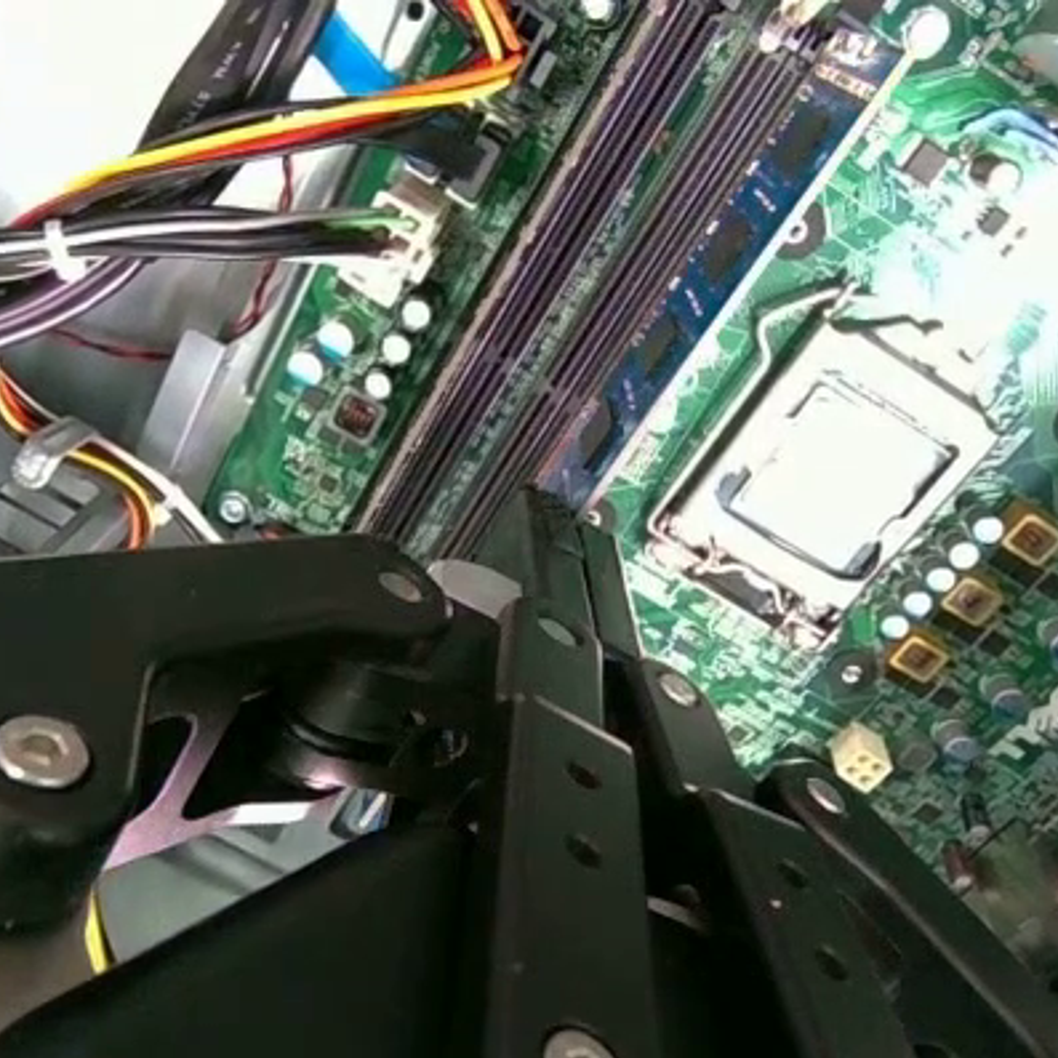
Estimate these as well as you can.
To turn away from the processor socket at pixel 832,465, should the wrist camera pan right or left? Left
If a printed copy of the photo were rotated by 180 degrees once, where would the processor socket be, right or left? Left
If the photo were rotated 360 degrees, which side would the green printed circuit motherboard at pixel 939,419 end up on, right or left? Right
